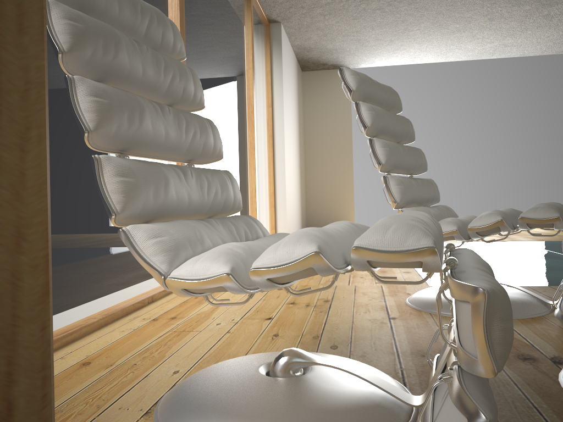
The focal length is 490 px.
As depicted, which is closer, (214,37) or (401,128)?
(401,128)

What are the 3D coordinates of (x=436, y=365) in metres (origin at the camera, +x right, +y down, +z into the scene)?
(0.34, 0.38, 1.08)

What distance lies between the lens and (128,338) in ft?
5.14

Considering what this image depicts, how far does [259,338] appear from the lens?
1.53 meters

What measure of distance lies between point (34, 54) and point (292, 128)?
583 centimetres

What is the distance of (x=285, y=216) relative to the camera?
543 centimetres

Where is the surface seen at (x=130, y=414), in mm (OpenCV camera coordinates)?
(-309, 445, 995)

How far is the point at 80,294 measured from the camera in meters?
1.64

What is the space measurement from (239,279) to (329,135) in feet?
22.3

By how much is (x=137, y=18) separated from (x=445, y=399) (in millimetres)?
1063

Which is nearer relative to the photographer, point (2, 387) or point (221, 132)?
point (2, 387)

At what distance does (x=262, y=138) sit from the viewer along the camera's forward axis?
4949mm

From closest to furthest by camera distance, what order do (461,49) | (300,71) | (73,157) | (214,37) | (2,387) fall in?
(2,387)
(73,157)
(214,37)
(461,49)
(300,71)

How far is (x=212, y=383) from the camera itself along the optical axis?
1.01 metres

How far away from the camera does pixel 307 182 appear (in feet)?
24.7

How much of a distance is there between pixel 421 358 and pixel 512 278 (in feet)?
4.86

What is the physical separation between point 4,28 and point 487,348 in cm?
65

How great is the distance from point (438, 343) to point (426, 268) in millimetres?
808

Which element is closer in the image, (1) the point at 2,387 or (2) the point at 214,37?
(1) the point at 2,387

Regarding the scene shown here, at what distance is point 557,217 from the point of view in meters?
1.54

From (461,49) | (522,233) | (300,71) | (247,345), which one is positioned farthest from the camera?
(300,71)

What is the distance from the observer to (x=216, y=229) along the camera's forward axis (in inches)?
41.0

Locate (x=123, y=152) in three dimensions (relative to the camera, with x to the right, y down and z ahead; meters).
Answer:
(-0.33, -0.09, 1.02)
